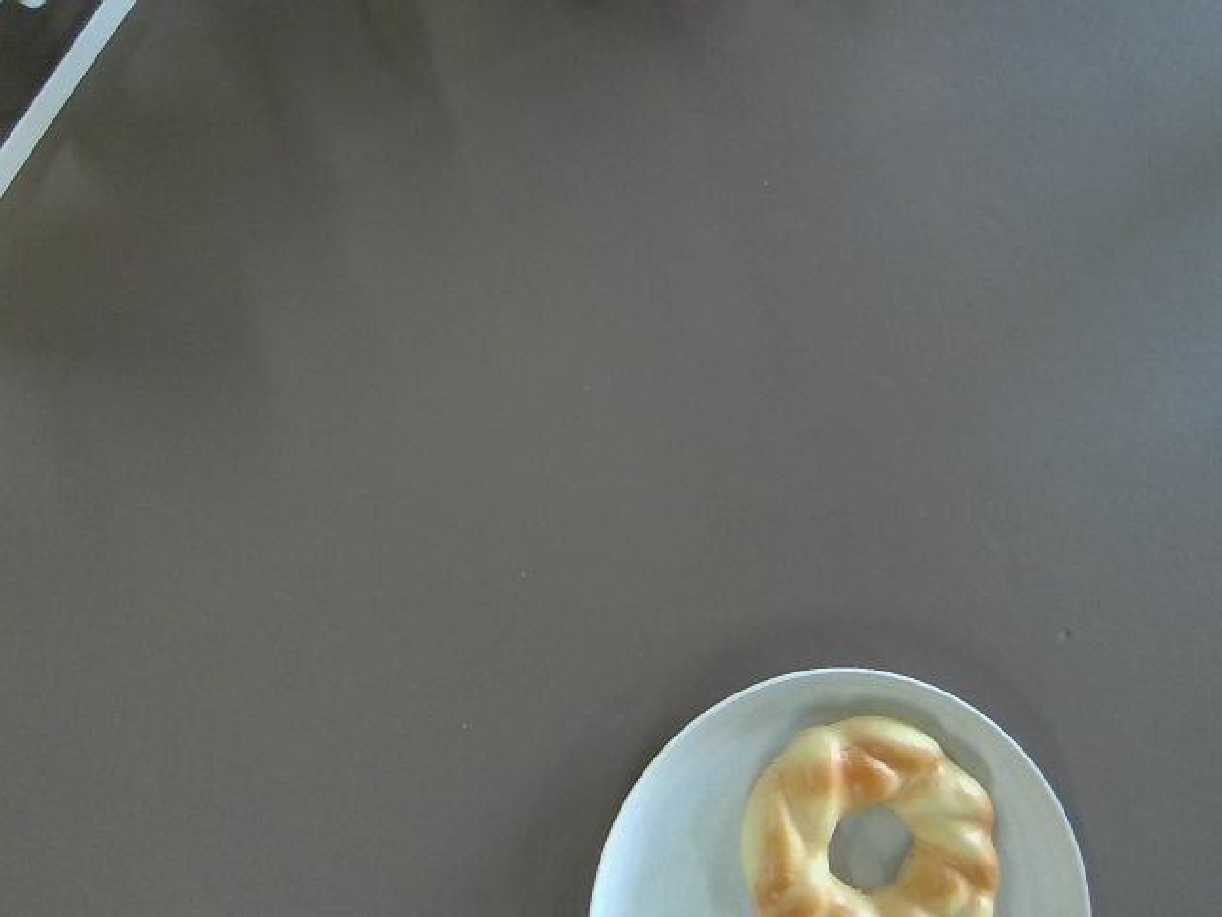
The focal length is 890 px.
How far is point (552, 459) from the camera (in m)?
0.372
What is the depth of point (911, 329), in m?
0.394
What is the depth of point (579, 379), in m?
0.376
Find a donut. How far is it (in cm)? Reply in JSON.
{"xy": [863, 763], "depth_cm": 34.7}
